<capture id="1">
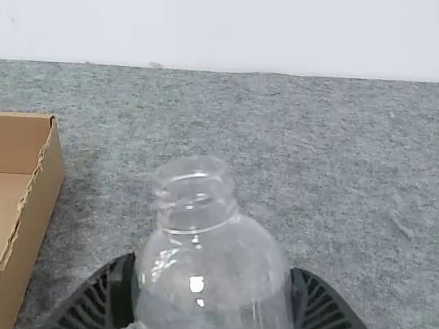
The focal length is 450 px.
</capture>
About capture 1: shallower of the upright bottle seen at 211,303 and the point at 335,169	upright bottle seen at 211,303
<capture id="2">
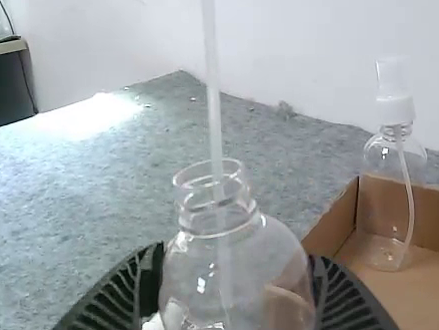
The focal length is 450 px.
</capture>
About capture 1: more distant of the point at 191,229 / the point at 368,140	point at 368,140
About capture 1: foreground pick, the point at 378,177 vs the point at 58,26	point at 378,177
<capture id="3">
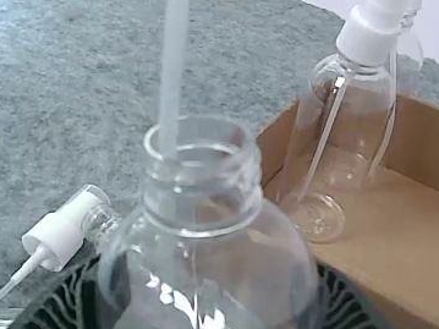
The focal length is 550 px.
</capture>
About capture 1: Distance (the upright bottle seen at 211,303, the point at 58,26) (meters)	0.400
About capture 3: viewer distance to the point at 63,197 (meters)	0.288
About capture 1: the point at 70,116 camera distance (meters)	0.394
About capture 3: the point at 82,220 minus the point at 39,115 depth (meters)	-0.079
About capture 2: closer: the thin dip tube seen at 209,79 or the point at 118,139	point at 118,139
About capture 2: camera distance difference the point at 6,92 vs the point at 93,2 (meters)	0.408
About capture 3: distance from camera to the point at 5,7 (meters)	0.438
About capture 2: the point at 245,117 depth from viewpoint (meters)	0.575
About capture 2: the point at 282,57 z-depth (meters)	0.567
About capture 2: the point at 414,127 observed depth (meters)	0.469
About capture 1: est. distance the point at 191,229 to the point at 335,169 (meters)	0.257
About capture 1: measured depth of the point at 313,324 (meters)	0.100
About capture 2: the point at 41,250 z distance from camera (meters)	0.363
